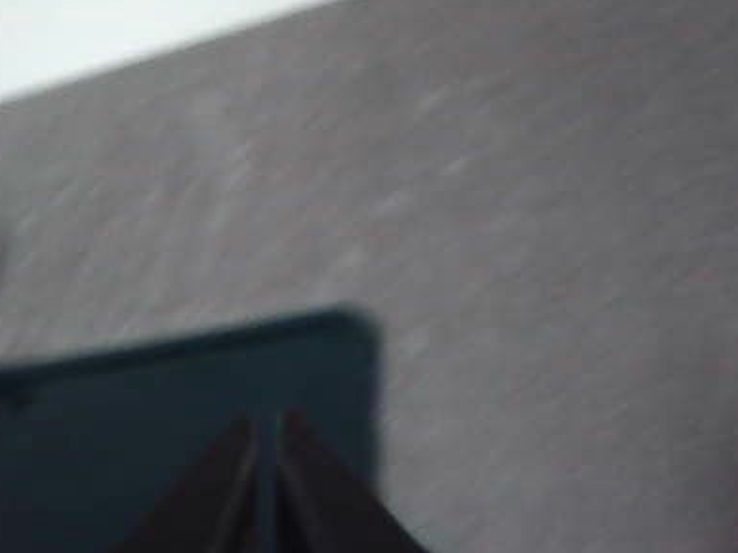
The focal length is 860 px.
gripper move toward the black tray @ (134, 468): Left: 6.4 cm, down: 19.5 cm and forward: 25.8 cm
